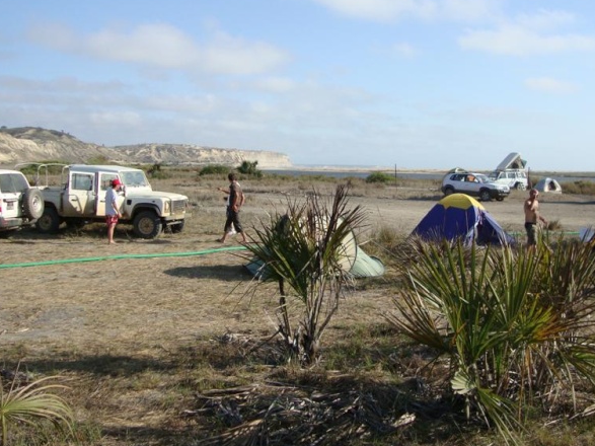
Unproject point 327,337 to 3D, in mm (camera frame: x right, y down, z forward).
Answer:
(351, 1303, 7757)

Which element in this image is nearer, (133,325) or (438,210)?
(133,325)

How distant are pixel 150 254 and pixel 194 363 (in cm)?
718

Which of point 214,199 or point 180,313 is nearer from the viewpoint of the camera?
point 180,313

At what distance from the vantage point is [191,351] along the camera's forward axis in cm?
721

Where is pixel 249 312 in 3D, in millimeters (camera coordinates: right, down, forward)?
(-634, 1198, 9102)

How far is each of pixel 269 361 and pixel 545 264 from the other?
2.87m

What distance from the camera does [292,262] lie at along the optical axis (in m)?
6.36

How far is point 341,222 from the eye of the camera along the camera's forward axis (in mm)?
6444

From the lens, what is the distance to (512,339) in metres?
4.73

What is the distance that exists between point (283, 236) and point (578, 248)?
2.61m

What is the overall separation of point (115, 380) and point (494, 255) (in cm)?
356

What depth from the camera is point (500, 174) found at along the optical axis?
123 feet

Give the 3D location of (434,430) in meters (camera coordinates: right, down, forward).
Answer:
(1.03, 1.56, 5.11)

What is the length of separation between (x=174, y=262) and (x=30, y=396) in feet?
27.7

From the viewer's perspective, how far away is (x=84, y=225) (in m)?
17.7

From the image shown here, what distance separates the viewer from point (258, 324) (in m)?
8.39

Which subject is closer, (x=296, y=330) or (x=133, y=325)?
(x=296, y=330)

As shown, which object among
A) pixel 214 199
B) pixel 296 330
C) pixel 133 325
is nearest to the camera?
pixel 296 330

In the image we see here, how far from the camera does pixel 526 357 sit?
4.72 metres

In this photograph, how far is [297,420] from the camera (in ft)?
16.5

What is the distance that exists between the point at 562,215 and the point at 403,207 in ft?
21.4

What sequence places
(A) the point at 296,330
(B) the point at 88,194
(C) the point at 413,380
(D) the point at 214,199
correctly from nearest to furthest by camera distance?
(C) the point at 413,380
(A) the point at 296,330
(B) the point at 88,194
(D) the point at 214,199
